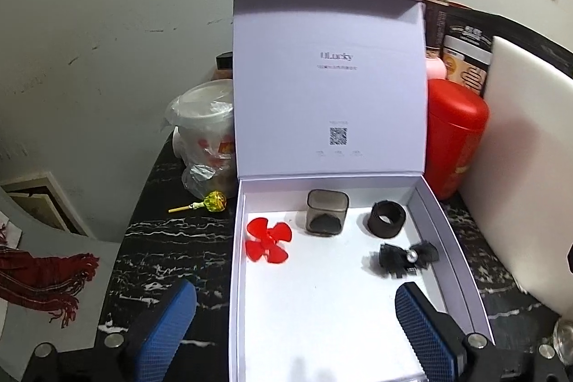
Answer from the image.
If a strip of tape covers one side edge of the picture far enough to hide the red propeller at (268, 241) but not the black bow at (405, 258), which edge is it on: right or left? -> Left
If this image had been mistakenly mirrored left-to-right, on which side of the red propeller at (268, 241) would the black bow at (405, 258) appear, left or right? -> Left
